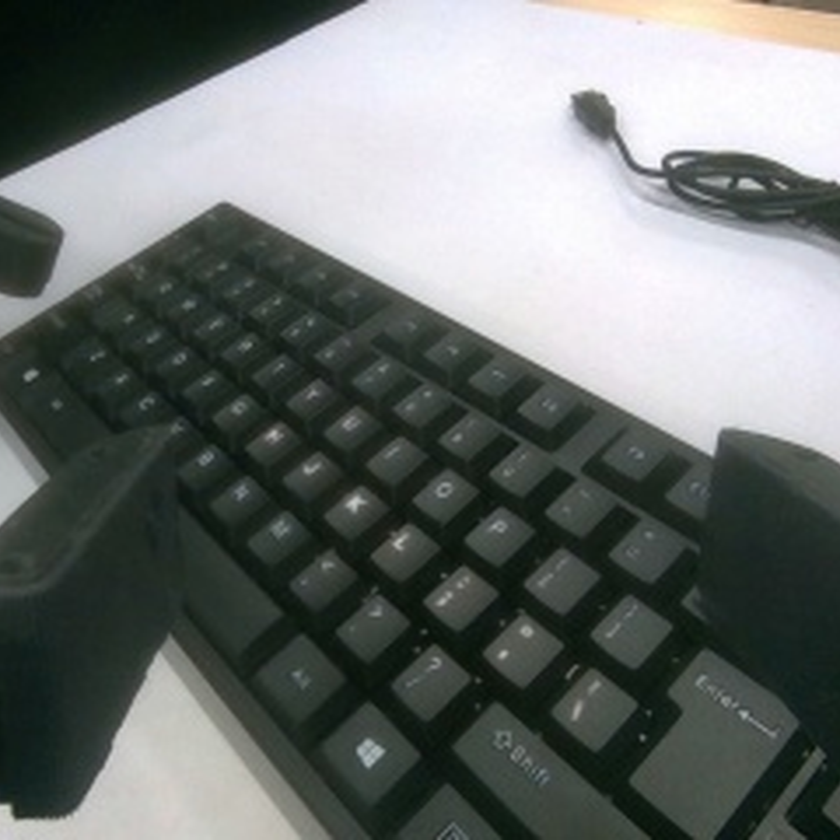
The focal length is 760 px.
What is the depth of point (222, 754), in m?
0.184
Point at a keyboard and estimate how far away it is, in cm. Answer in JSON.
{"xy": [449, 645], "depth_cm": 17.4}
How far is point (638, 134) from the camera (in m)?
0.352
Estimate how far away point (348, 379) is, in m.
0.240
